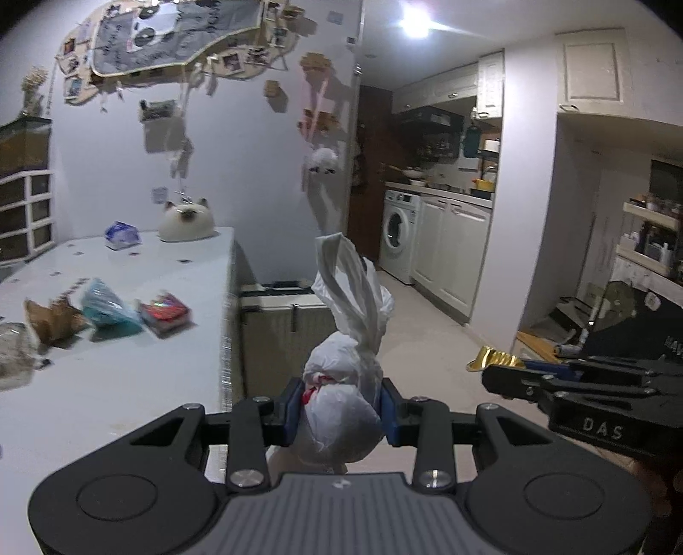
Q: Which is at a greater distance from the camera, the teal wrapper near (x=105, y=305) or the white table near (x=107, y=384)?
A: The teal wrapper
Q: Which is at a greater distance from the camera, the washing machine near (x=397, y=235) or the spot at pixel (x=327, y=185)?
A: The washing machine near (x=397, y=235)
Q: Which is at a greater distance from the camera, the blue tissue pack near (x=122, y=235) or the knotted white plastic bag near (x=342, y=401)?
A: The blue tissue pack
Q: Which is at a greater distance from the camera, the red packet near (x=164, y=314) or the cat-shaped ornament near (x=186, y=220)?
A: The cat-shaped ornament
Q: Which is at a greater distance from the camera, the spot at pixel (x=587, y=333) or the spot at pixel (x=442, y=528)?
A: The spot at pixel (x=587, y=333)
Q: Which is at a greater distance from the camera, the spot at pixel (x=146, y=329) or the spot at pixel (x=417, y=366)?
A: The spot at pixel (x=417, y=366)
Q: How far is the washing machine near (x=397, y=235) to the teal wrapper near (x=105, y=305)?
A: 111.6 inches
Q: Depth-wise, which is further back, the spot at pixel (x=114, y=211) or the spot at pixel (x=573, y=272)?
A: The spot at pixel (x=573, y=272)
